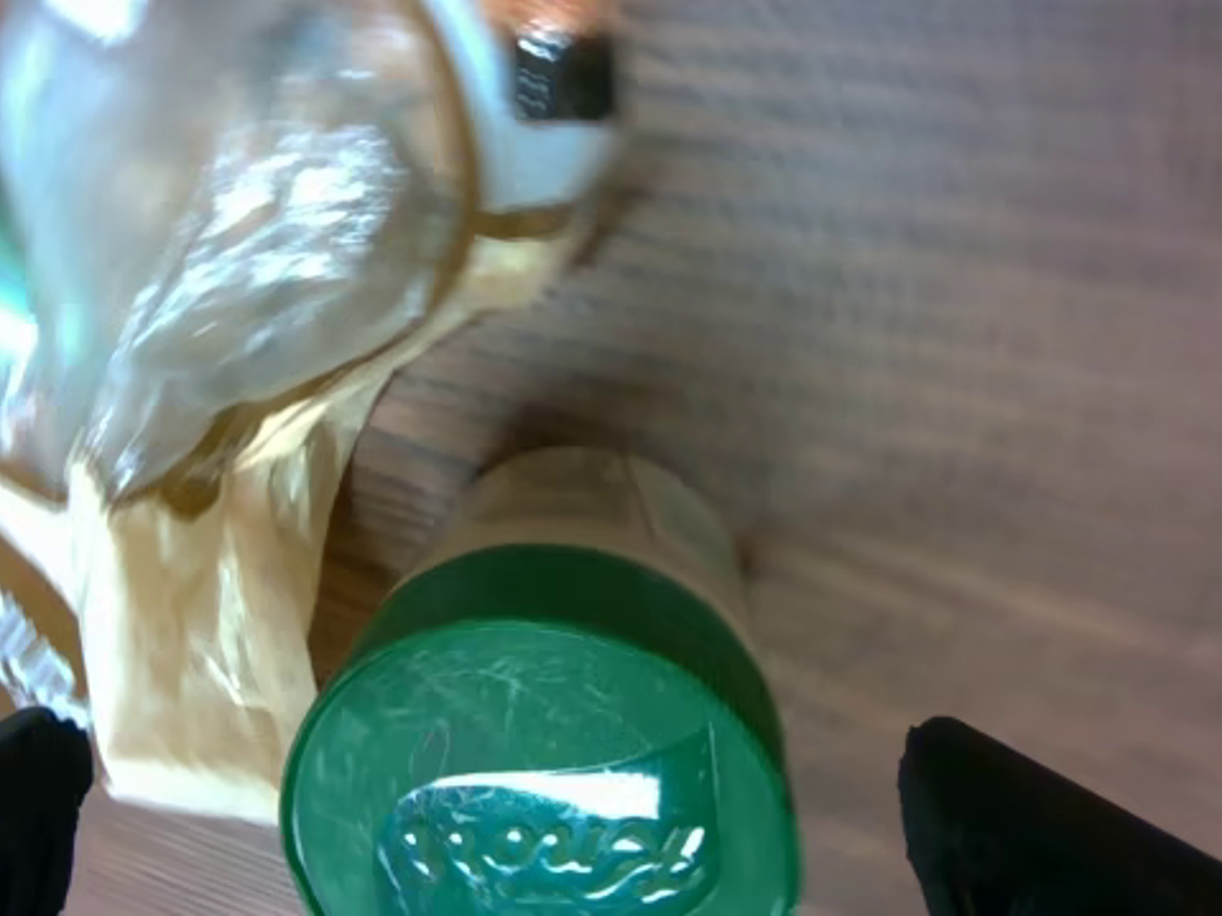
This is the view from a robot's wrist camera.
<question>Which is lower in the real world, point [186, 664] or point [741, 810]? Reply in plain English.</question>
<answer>The one that's lower is point [186, 664].</answer>
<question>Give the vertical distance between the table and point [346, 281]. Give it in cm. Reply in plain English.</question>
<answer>Measured up from the table, point [346, 281] is at 5 centimeters.</answer>
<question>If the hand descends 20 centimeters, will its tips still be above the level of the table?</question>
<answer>No.</answer>
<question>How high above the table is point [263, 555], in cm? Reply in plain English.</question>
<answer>Relative to the table, the height of point [263, 555] is 3 centimeters.</answer>
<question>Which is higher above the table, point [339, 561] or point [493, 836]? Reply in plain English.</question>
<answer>The one that's higher is point [493, 836].</answer>
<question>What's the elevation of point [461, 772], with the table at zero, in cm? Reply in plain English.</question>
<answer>Relative to the table, the height of point [461, 772] is 9 centimeters.</answer>
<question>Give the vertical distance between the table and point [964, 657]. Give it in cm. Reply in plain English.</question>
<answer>Measured up from the table, point [964, 657] is at 0 centimeters.</answer>
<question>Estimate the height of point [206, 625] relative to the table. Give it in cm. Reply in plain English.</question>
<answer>Relative to the table, the height of point [206, 625] is 4 centimeters.</answer>
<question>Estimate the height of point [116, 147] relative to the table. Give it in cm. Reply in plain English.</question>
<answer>Point [116, 147] is 4 centimeters above the table.</answer>
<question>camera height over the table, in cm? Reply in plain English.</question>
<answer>The lens's height over the table is 17 centimeters.</answer>
